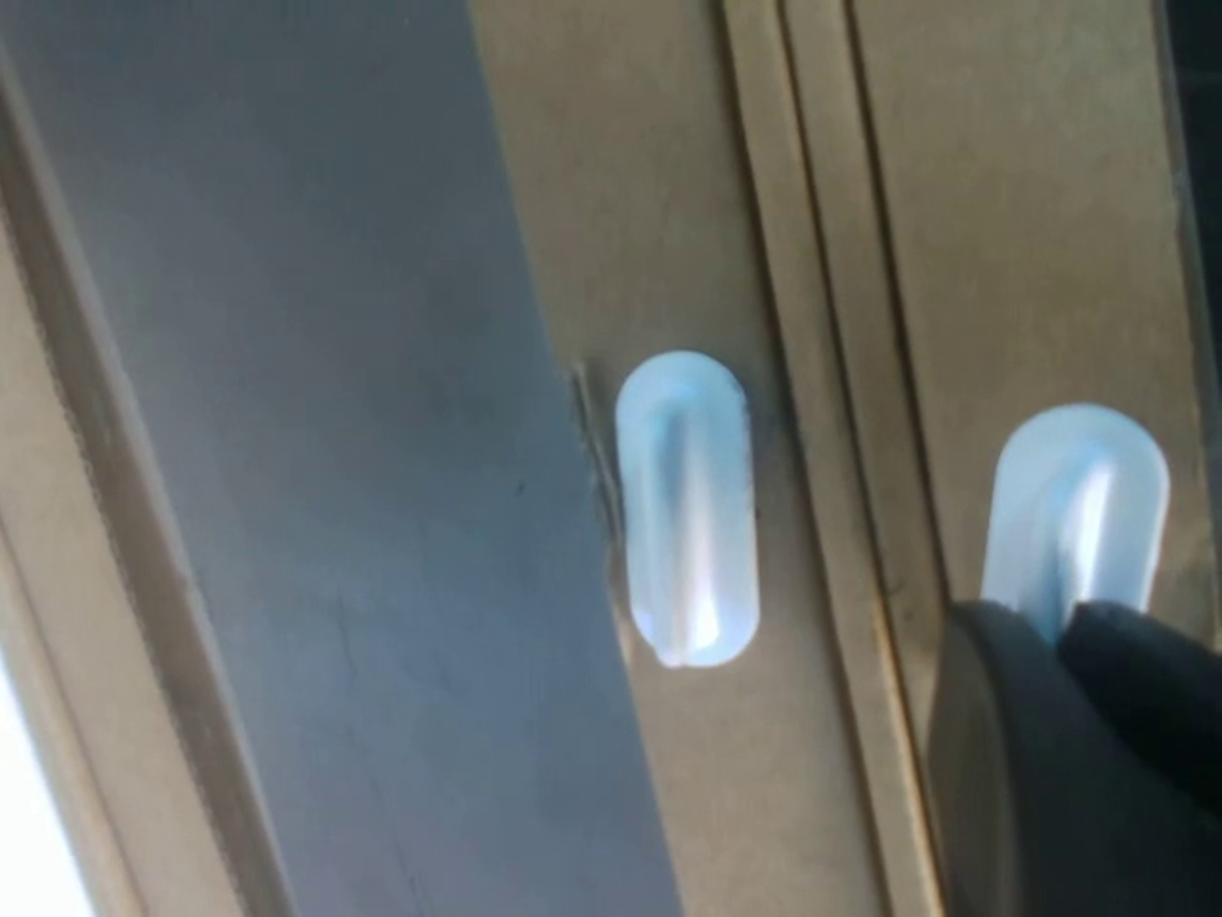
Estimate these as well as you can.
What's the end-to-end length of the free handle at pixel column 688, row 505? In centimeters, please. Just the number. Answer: 4.1
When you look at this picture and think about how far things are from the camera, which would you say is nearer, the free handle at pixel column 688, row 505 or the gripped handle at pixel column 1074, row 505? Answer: gripped handle
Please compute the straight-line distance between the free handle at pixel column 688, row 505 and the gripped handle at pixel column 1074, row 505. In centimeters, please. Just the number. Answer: 4.3
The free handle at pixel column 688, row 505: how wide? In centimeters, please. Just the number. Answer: 1.6
